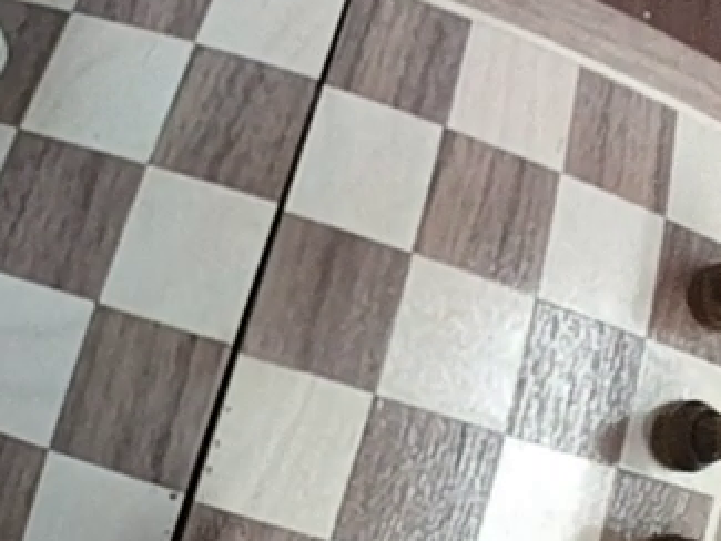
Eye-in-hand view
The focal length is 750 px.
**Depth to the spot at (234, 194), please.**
Depth: 15.1 centimetres.

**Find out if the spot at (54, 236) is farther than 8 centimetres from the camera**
yes

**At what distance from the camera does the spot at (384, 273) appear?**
Its depth is about 15.4 centimetres.

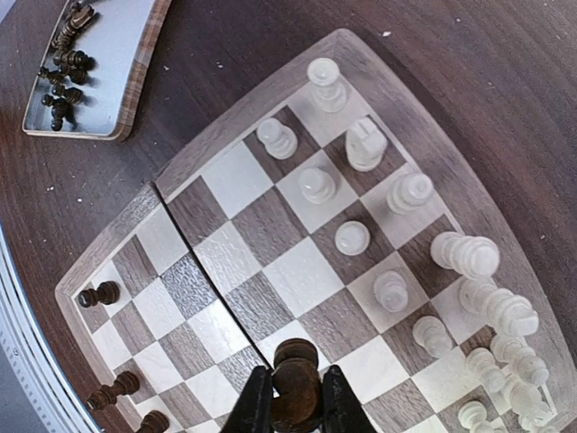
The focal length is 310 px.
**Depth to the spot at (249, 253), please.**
Depth: 15.5 centimetres.

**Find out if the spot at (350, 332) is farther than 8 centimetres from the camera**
yes

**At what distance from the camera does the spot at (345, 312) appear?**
Its depth is about 14.3 centimetres.

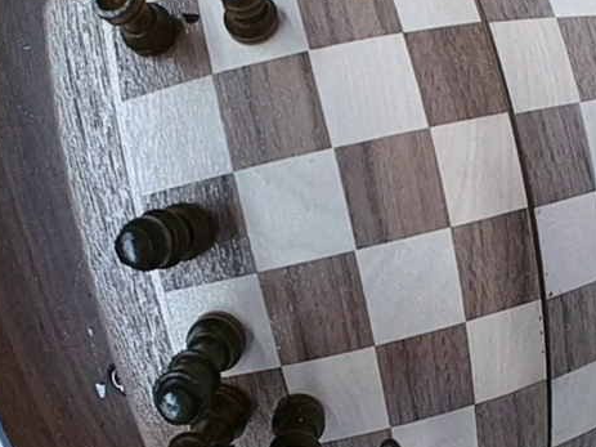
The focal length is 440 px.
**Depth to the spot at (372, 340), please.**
Depth: 12.9 centimetres.

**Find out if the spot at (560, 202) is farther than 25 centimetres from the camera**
no

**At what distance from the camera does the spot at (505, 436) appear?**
Its depth is about 13.1 centimetres.

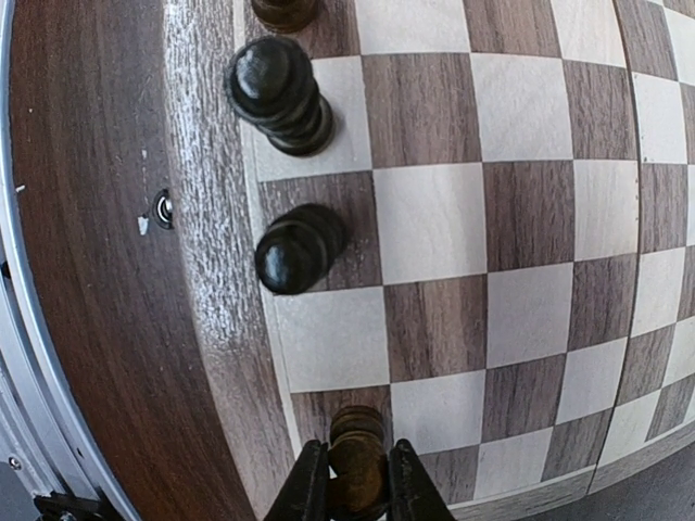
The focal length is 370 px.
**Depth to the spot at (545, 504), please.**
Depth: 12.0 centimetres.

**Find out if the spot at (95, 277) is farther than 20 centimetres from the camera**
no

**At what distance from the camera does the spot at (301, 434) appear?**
Its depth is about 10.7 centimetres.

